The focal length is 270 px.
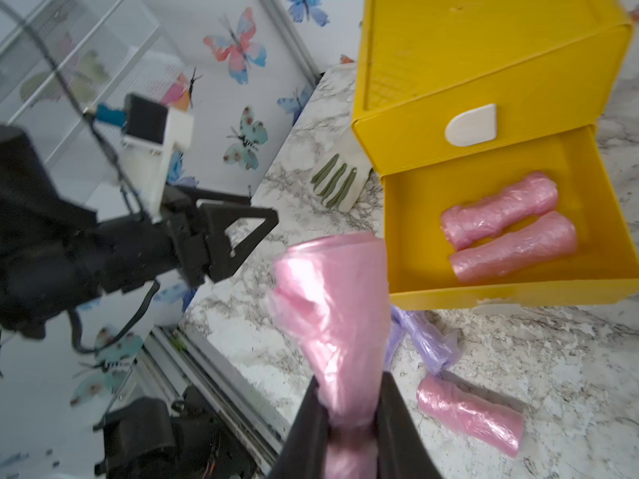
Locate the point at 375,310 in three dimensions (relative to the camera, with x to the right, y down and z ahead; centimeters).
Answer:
(1.6, 1.9, 7.6)

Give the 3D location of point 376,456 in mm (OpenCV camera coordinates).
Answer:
(16, 58, 76)

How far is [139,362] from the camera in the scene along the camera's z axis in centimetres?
61.5

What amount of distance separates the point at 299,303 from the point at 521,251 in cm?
23.7

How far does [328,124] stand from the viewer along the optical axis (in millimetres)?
622

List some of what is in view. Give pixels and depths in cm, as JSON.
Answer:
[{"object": "marble desk", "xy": [589, 398], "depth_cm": 23.4}, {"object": "crinkly pink plastic roll", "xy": [334, 298], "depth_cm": 7.1}, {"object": "open yellow plastic drawer", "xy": [437, 296], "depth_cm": 23.1}]

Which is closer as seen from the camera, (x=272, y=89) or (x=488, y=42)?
(x=488, y=42)

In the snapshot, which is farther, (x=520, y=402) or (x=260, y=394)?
(x=260, y=394)

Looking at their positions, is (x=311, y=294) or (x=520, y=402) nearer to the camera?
(x=311, y=294)

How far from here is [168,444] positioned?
0.343 meters

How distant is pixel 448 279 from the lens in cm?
26.6

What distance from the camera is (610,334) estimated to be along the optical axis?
9.54 inches

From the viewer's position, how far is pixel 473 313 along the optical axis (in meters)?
0.314

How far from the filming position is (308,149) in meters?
0.623

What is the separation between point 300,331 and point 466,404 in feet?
0.902

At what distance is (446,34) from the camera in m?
0.217

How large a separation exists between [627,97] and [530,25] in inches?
11.71

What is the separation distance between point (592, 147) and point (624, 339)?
18.1 centimetres
